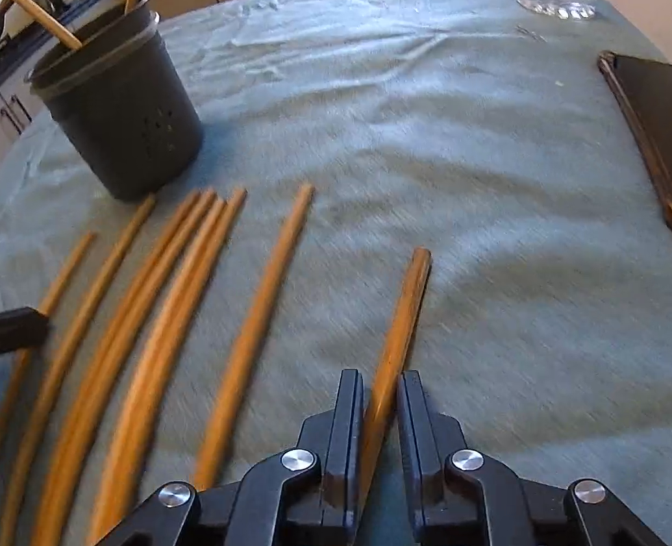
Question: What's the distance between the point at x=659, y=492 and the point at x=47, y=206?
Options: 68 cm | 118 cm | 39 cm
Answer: 39 cm

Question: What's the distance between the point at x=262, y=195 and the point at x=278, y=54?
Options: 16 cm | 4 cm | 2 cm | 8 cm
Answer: 16 cm

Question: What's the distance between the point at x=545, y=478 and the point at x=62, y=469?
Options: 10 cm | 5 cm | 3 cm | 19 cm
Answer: 19 cm

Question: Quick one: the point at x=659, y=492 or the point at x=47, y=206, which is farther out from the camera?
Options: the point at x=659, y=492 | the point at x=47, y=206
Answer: the point at x=47, y=206

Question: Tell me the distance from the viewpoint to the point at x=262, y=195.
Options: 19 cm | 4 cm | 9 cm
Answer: 19 cm

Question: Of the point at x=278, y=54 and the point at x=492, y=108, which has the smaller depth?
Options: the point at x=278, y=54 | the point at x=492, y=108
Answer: the point at x=492, y=108

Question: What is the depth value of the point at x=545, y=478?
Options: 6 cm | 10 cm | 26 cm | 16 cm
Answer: 10 cm

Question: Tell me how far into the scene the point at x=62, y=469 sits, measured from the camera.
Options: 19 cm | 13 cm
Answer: 13 cm

